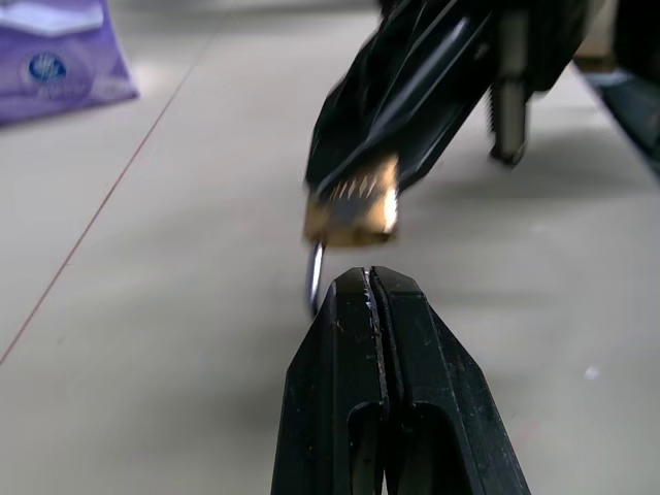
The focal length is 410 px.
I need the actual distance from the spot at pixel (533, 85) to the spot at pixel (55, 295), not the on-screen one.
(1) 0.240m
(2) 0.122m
1
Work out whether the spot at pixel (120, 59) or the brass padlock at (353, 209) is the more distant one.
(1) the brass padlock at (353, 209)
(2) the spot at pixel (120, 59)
2
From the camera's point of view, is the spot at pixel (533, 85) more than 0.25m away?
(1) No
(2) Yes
1
